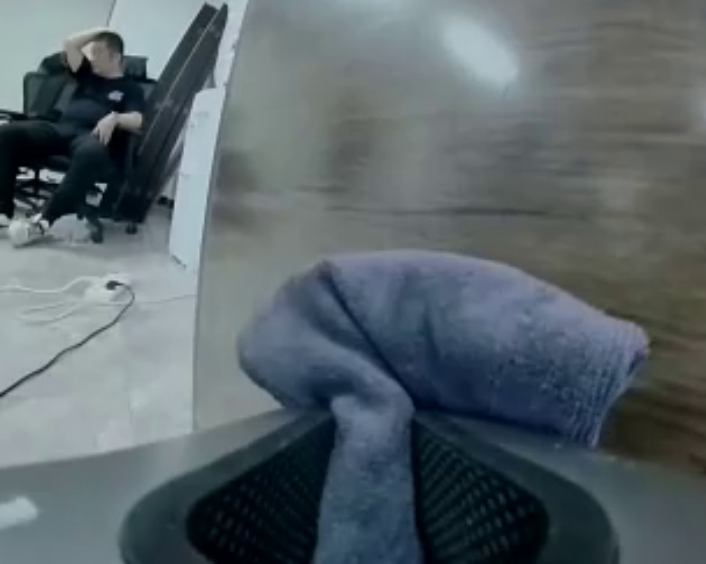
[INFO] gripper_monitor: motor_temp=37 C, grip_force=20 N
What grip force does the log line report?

20 N

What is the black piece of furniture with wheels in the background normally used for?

Sitting on, usually at a desk.

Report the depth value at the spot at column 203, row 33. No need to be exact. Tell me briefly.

196 cm or so.

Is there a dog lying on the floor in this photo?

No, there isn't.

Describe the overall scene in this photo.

A gripper with dark, textured fingers holds a bluish-purple cloth near a brown, wood-look surface. In the background on the left, a person in dark clothes sits in an office chair with one arm raised to their head. Cables run across the pale floor nearby.

